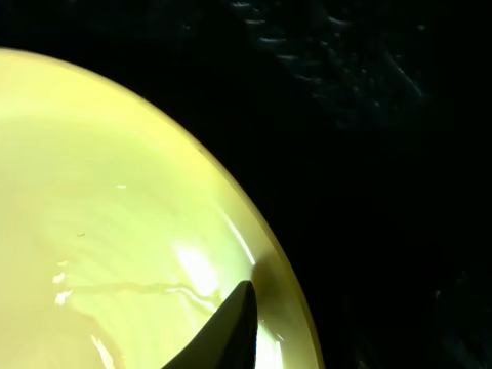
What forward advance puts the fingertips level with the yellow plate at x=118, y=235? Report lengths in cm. The gripper's remaining advance to be level with the yellow plate at x=118, y=235 is 1.7cm.
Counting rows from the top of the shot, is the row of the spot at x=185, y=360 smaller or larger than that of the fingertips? The row number is larger for the spot at x=185, y=360.
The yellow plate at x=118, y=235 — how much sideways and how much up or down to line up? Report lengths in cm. For a straight-on approach to the yellow plate at x=118, y=235, shift the end effector 5.4cm to the left and 1.2cm up.
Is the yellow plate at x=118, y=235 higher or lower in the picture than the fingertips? In the picture, the yellow plate at x=118, y=235 appears higher than the fingertips.
